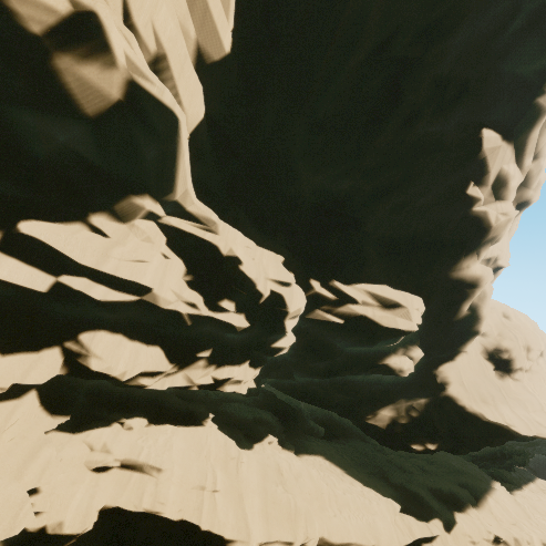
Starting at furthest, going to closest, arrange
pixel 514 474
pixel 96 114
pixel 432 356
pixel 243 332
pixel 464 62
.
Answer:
1. pixel 514 474
2. pixel 432 356
3. pixel 464 62
4. pixel 243 332
5. pixel 96 114

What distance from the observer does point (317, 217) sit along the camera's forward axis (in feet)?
66.2

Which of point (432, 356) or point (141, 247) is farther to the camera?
point (432, 356)

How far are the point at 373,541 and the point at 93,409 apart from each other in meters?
13.2

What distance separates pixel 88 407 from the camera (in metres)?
13.3

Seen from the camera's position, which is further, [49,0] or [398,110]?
[398,110]

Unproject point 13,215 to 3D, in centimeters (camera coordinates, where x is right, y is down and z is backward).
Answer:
(-632, -141, -888)

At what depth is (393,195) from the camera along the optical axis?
19830mm

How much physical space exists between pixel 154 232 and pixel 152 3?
606 centimetres

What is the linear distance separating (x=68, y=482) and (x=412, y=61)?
21692 mm

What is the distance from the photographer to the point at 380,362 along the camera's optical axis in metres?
21.1

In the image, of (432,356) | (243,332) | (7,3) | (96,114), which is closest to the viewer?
(7,3)

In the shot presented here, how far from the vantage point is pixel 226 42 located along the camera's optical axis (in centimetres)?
1263

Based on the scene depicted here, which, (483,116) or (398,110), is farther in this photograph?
(483,116)

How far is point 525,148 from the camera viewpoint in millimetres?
21308

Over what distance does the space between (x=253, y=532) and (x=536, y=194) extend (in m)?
26.1

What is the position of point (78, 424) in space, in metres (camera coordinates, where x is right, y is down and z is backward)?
(-6.77, 5.28, -12.62)

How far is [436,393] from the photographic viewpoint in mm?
22717

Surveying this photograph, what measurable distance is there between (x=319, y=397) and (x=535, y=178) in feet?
69.3

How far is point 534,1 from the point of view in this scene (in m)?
16.2

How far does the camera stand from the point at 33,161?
28.5 feet

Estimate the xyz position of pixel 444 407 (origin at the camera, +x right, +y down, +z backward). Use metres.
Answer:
(10.99, 8.54, -22.30)

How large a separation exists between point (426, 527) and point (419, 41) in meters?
24.4
